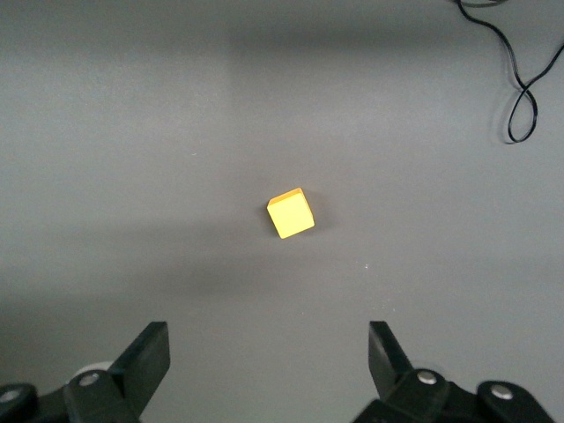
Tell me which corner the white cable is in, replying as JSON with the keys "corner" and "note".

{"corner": "top right", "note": "The cable is black, not white."}

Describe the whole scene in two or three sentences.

A small yellow block sits near the middle of a plain grey surface. Two black gripper fingers reach in from the bottom left and bottom right corners, and a thin black cable loops in the top right corner.

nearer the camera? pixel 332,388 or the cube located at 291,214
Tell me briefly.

Looks like the cube located at 291,214.

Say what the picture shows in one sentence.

A robot gripper's two black fingers are open on either side of the lower view, with a yellow block on a grey surface ahead of them and a black cable at the top right.

